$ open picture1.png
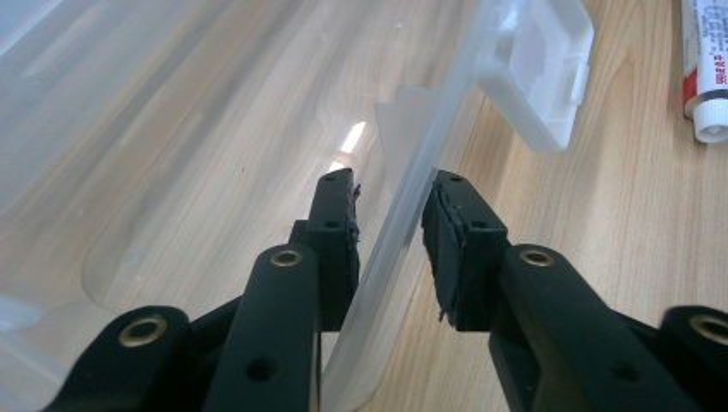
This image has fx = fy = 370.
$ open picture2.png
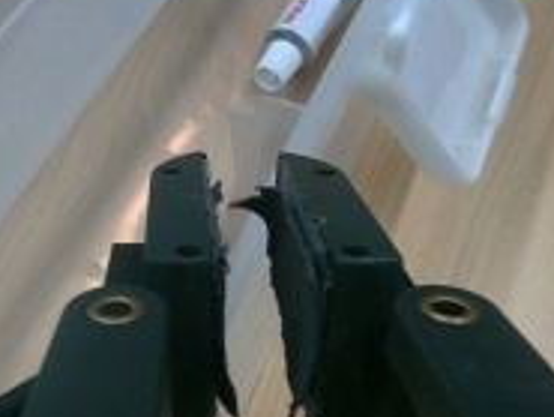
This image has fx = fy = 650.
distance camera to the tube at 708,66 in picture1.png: 7.2 inches
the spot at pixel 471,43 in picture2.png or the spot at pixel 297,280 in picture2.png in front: The spot at pixel 297,280 in picture2.png
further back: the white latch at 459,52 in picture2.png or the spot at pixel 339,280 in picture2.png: The white latch at 459,52 in picture2.png
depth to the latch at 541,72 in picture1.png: 5.0 inches
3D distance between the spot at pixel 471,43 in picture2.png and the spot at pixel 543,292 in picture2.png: 3.4 inches
